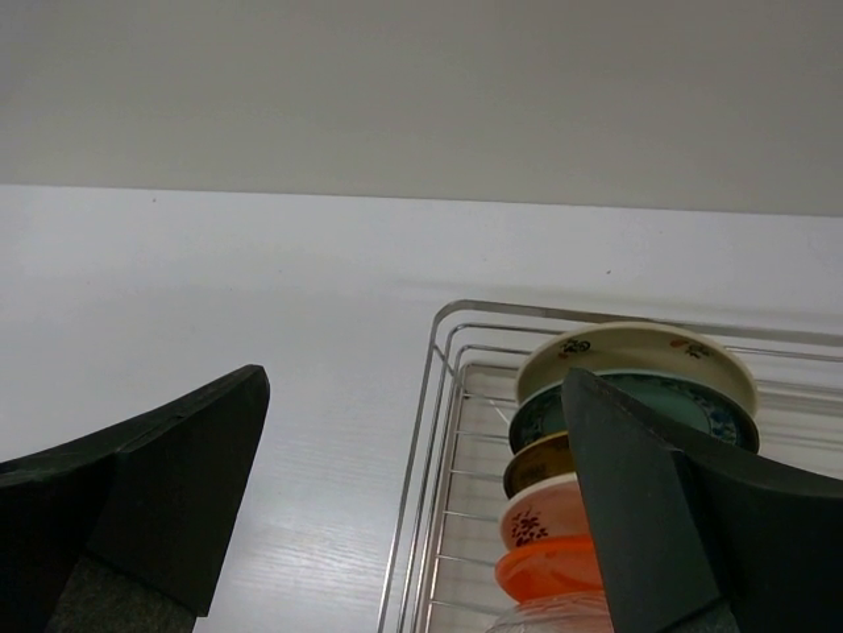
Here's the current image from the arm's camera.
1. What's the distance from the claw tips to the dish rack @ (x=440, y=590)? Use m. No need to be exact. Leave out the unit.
0.30
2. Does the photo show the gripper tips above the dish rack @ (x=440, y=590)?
yes
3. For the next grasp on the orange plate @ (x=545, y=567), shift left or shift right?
right
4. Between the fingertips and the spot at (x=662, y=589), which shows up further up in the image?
the fingertips
